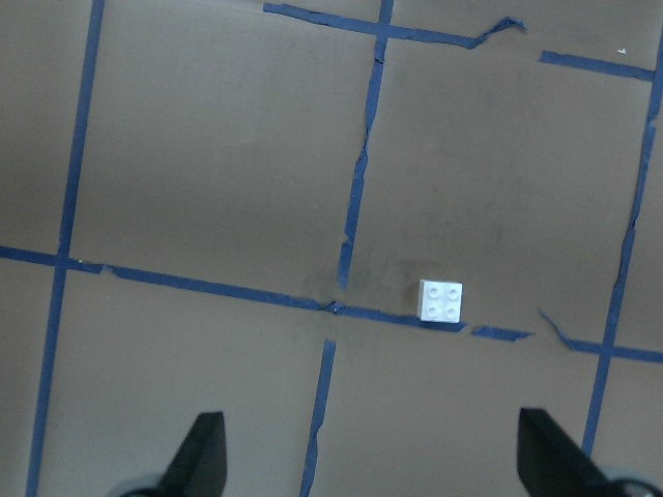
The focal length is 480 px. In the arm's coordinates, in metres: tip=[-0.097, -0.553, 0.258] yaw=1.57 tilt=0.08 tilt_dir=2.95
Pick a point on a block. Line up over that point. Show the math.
Block: pixel (440, 297)
Going straight down, the gripper lands at: (344, 306)
Gap right in the image ≈ 0.079 m
Gap up in the image ≈ 0.008 m
Image right, in the arm's axes = (cos(yaw), sin(yaw)) = (cos(1.57), sin(1.57)) = (0.001, 1.000)
Image up, in the arm's axes = (-sin(yaw), cos(yaw)) = (-1.000, 0.001)
Move = gap right * image right + gap up * image up = 0.079 * (0.001, 1.000) + 0.008 * (-1.000, 0.001) = (-0.008, 0.079) m
Target = tip + move = (-0.097, -0.553) + (-0.008, 0.079) = (-0.105, -0.474) m
Distance to move = sqrt((-0.008)^2 + 0.079^2) = 0.079 m
Lined up to begin with (within 0.02 m)? 0.079 >= 0.02, so no
